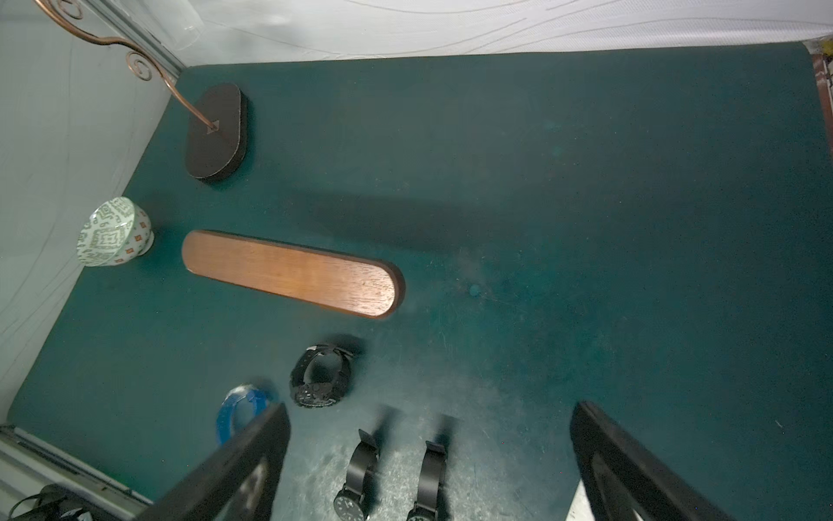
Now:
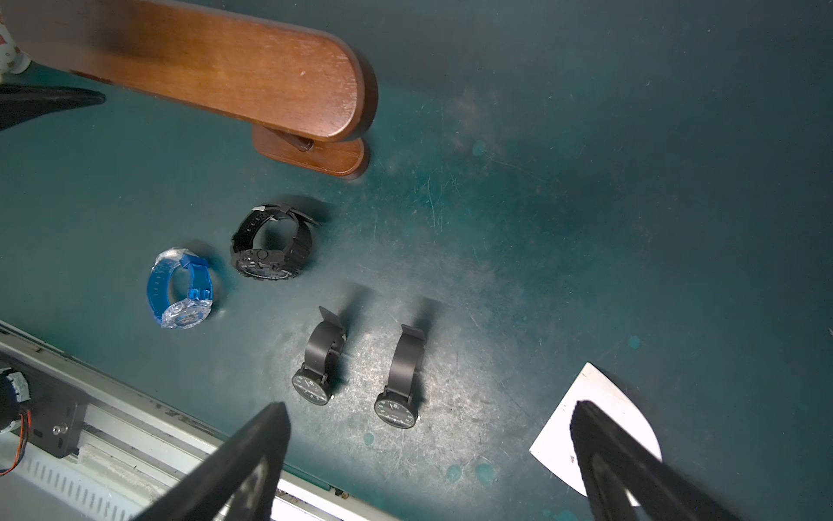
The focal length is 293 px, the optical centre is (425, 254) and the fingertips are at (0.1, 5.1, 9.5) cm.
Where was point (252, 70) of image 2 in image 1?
[332, 280]
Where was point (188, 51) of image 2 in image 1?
[296, 271]
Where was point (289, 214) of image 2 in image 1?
[335, 351]
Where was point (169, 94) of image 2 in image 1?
[279, 292]
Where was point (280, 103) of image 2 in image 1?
[348, 297]
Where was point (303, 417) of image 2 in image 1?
out of view
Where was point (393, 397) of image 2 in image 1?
[422, 513]
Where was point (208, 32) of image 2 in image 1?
[309, 261]
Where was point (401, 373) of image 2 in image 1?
[428, 489]
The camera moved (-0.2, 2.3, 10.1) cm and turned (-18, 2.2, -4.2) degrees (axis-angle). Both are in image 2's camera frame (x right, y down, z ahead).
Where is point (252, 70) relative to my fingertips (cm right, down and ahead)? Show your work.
Same point in image 1: (332, 280)
Lens distortion: small, but non-square pixels can throw off triangulation
Depth ≈ 15.4 cm
Right of the camera ≈ -9.2 cm
Down from the camera ≈ -9.0 cm
From the fingertips = (right, down, depth) - fingertips = (-9.2, -9.0, 15.4) - (0.1, 5.1, 9.5) = (-9.3, -14.1, 5.9) cm
Would closing now pinch that exact spot? no
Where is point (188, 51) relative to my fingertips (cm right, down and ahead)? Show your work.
Same point in image 1: (296, 271)
Lens distortion: small, but non-square pixels can throw off triangulation
Depth ≈ 15.8 cm
Right of the camera ≈ -12.9 cm
Down from the camera ≈ -10.2 cm
From the fingertips = (right, down, depth) - fingertips = (-12.9, -10.2, 15.8) - (0.1, 5.1, 9.5) = (-13.0, -15.3, 6.3) cm
Would closing now pinch that exact spot? no
